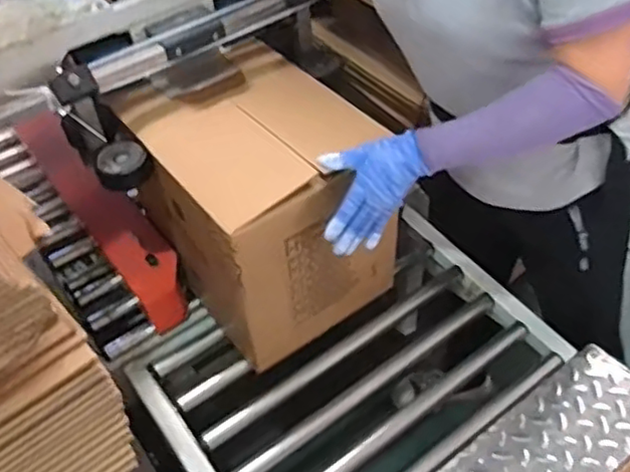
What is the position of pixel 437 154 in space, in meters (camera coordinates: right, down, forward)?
(0.151, -0.101, 0.794)

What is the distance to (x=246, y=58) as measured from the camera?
40.75 inches

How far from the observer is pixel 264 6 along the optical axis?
971mm

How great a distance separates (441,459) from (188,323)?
466mm

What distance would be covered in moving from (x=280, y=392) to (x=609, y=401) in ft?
1.663

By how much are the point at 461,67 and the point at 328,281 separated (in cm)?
36.4

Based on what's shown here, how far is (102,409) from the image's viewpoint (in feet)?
2.316

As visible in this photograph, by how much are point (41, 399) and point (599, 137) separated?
73.8 cm

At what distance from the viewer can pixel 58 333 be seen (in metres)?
0.685

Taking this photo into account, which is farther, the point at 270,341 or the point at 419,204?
the point at 419,204

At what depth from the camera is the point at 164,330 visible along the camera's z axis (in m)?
1.095

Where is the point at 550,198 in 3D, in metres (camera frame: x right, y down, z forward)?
(0.332, -0.053, 0.907)

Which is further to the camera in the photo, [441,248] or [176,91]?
[441,248]

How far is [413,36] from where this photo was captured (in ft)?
2.608

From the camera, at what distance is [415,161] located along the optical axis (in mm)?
797

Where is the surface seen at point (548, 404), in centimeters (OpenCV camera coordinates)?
(35.9, 25.9, 99.0)

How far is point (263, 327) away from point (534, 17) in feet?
1.800

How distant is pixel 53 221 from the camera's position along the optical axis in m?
1.317

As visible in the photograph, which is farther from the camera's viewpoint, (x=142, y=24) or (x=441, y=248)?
(x=441, y=248)

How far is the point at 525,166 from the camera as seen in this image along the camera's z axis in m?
0.891

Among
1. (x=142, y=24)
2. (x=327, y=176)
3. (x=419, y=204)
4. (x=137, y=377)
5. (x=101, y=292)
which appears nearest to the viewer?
(x=327, y=176)

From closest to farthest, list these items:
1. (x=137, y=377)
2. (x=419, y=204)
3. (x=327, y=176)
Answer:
1. (x=327, y=176)
2. (x=137, y=377)
3. (x=419, y=204)

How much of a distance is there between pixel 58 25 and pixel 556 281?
0.872 m
